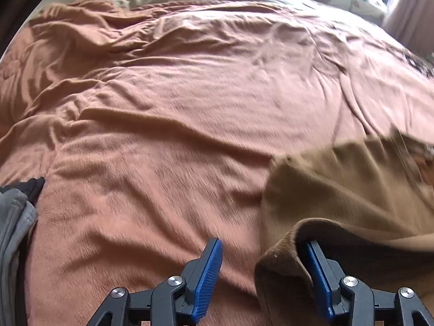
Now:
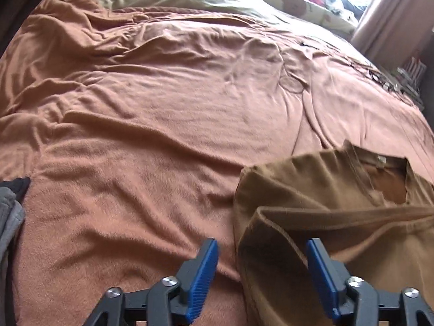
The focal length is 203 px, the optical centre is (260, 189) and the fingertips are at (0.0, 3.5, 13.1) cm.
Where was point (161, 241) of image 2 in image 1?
[173, 246]
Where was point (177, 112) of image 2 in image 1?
[200, 99]
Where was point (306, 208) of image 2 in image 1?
[349, 206]
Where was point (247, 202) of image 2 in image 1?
[277, 200]
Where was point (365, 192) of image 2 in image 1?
[414, 187]
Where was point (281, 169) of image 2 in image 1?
[320, 159]
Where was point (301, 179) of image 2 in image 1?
[344, 171]
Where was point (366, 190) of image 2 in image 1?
[415, 184]
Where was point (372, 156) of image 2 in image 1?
[419, 146]
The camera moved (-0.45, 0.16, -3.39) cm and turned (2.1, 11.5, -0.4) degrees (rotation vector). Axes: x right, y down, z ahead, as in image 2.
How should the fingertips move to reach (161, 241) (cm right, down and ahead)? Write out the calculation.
Match in image 1: (173, 246)
Lens distortion: significant, but it mostly cancels in the depth
With the camera's turn undone = (173, 246) rotated by (-2.1, -11.5, 0.4) degrees = (117, 261)
Shift in x = 117 - 161 = -44 px
Pixels from centre = 117 - 260 = -143 px
Depth = (focal length × move right - pixels from centre × move ahead) / shift = (203 × (-0.45) - (-143) × (-3.39)) / (-44) = (-91.35 - 484.77) / (-44) = -576.12 / (-44) = 13.1 cm
Right of the camera ≈ -7.2 cm
Down from the camera ≈ 3.8 cm
Offset = (right, down, depth) - fingertips = (-7.2, 3.8, 13.1) - (0.0, 3.5, 13.1) = (-7.2, 0.3, 0.0) cm
Between the fingers? no
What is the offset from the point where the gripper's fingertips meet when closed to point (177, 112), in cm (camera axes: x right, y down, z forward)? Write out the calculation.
Match in image 1: (200, 99)
Lens distortion: too large to triangulate
Depth ≈ 23.2 cm
Right of the camera ≈ -10.7 cm
Down from the camera ≈ -9.9 cm
Offset = (right, down, depth) - fingertips = (-10.7, -9.9, 23.2) - (0.0, 3.5, 13.1) = (-10.7, -13.4, 10.1) cm
Between the fingers? no
